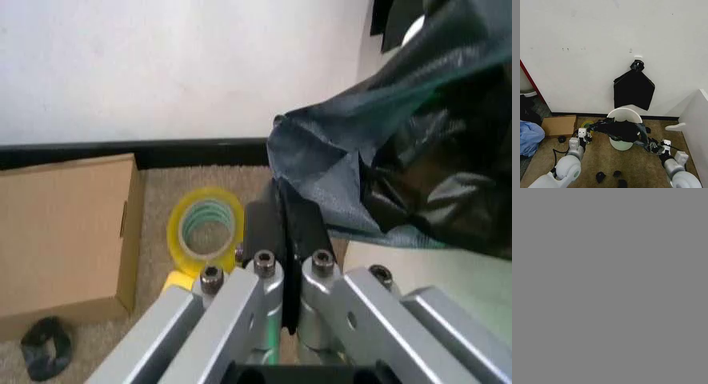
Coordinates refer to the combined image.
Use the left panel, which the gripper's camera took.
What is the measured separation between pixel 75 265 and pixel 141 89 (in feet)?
0.707

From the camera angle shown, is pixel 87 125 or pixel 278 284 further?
pixel 87 125

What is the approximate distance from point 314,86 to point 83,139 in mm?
412

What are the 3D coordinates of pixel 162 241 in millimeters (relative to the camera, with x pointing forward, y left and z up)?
(426, 155, -58)

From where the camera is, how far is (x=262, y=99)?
1.414 ft

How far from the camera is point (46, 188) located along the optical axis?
1.302ft

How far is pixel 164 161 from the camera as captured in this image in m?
0.485

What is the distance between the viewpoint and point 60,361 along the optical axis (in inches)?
13.02

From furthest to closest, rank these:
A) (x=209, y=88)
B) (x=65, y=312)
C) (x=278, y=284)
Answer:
(x=209, y=88) → (x=65, y=312) → (x=278, y=284)

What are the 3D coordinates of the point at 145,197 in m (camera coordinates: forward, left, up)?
(0.465, 0.202, -0.004)

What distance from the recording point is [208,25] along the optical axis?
35.5 centimetres

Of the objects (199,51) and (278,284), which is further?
(199,51)

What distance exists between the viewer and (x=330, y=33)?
14.72 inches

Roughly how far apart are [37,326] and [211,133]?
0.325 metres

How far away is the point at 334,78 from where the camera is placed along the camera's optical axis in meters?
0.416

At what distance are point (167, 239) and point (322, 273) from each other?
341 mm

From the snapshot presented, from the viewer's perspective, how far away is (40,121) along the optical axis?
0.429 m
